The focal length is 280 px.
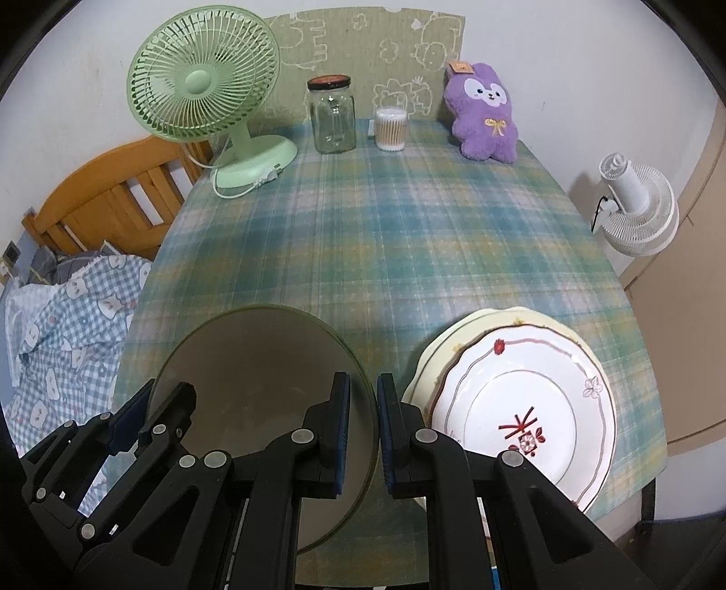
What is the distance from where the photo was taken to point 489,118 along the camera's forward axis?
0.37 m

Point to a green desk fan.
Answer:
[204,86]

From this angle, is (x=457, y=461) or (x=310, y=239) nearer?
(x=457, y=461)

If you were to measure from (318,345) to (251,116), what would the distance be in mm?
380

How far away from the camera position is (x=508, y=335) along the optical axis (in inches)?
8.12

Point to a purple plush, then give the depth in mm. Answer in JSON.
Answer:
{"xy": [483, 118], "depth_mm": 374}

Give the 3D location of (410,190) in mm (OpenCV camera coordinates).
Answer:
(73, -176, 379)

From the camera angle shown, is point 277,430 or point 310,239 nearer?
point 277,430

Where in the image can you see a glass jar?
[331,116]

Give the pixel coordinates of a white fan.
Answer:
(635,204)

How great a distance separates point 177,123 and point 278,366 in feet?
1.18

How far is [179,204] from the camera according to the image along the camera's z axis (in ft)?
1.98

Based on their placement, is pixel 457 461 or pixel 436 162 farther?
pixel 436 162

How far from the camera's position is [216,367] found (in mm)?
149

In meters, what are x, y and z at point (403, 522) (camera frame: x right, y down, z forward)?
(0.035, 0.174, 0.181)

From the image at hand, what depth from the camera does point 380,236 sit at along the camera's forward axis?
13.08 inches

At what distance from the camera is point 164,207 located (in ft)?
1.97

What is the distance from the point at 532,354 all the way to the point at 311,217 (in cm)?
30.6

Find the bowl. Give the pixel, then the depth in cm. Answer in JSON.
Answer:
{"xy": [254, 363], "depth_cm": 15.7}

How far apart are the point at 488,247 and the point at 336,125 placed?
308mm

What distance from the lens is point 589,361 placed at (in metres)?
0.19

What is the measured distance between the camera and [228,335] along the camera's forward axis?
0.15 metres
